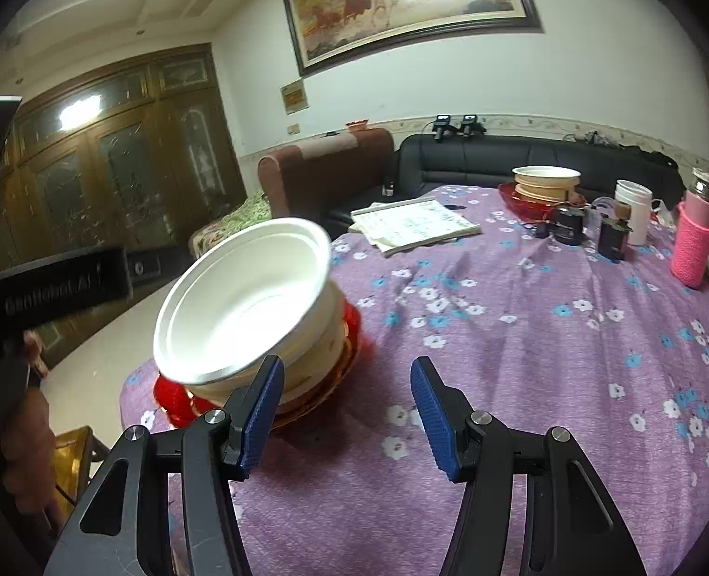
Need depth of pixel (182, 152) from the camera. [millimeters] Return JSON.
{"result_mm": 2304}
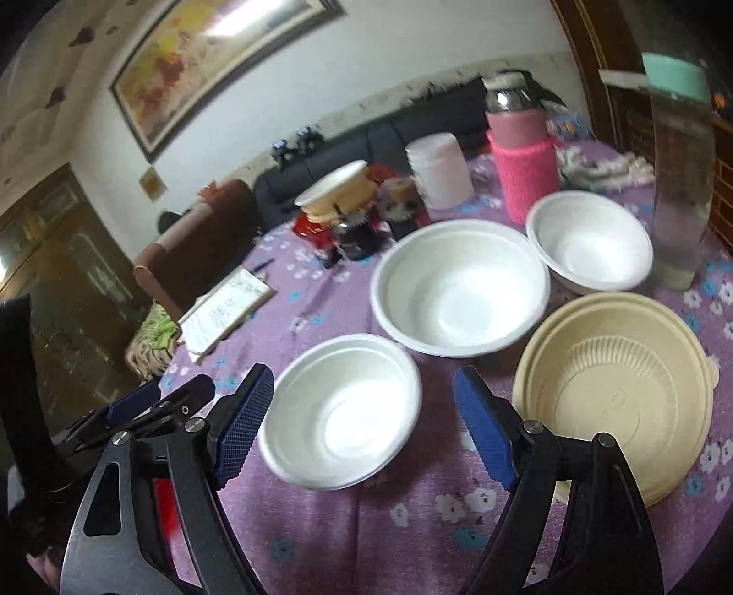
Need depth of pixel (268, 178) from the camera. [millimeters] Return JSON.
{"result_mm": 1451}
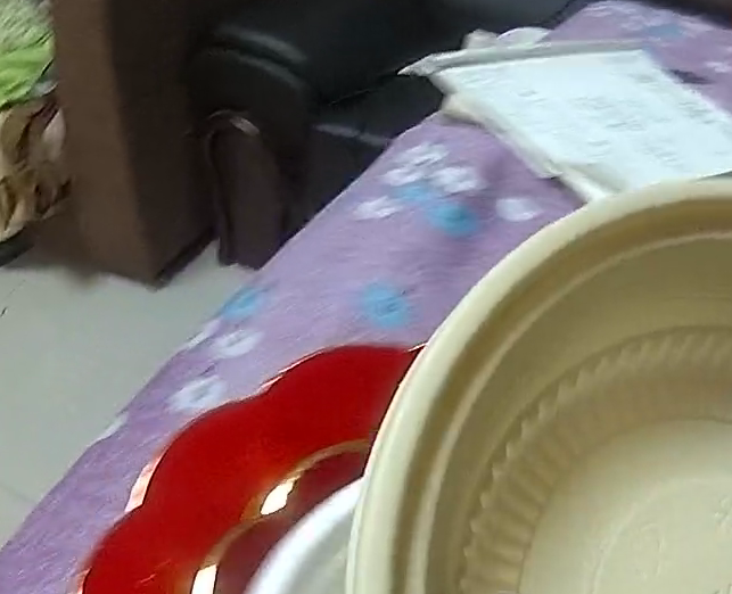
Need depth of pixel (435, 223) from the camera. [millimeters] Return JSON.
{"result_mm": 320}
